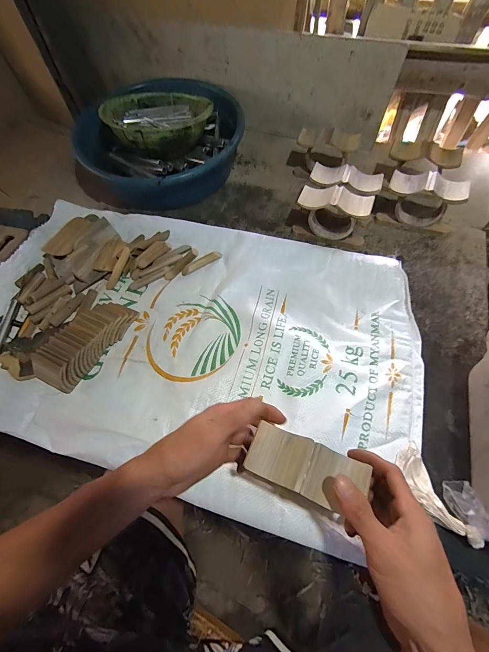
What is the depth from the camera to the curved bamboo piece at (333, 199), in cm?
49.8
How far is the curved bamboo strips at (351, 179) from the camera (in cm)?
52.5
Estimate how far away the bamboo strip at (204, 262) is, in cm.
54.6
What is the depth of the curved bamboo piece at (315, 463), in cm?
29.7
